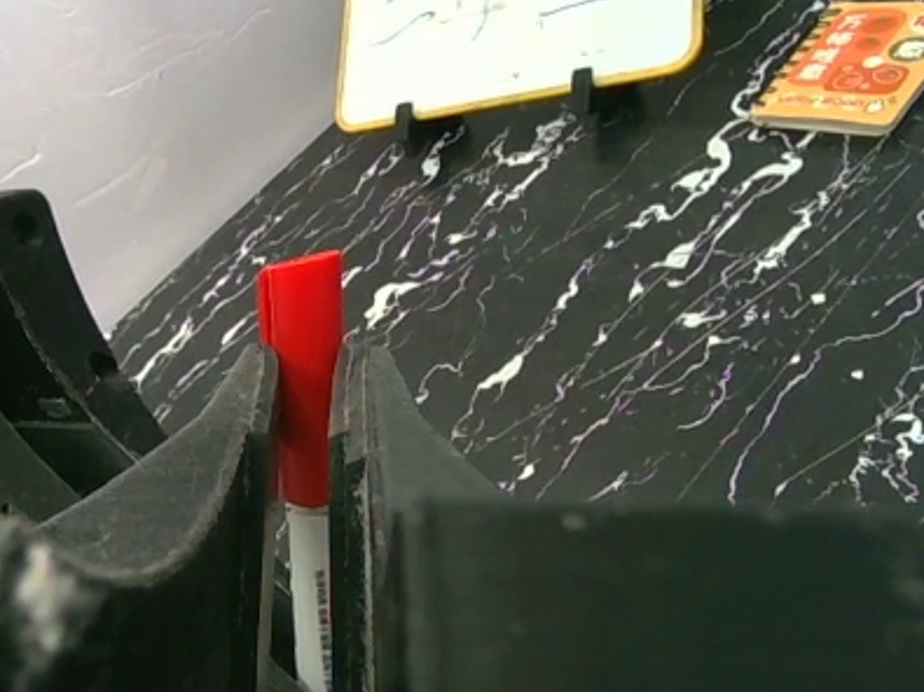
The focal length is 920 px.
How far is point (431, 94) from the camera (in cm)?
68.6
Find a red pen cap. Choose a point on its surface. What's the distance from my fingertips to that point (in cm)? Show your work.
Where the fingertips would meet: at (316, 362), depth ≈ 14.9 cm
Red pen cap: at (300, 291), depth ≈ 14.3 cm
Forward = object depth - fingertip depth = 14.3 - 14.9 = -0.6 cm
Right of the fingertips ≈ -0.2 cm
Down from the fingertips ≈ -1.2 cm
Total distance = √(forward² + right² + down²) = √((-0.6)² + (-0.2)² + (-1.2)²) = 1.4 cm
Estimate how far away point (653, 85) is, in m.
0.610
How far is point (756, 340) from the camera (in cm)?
41.3
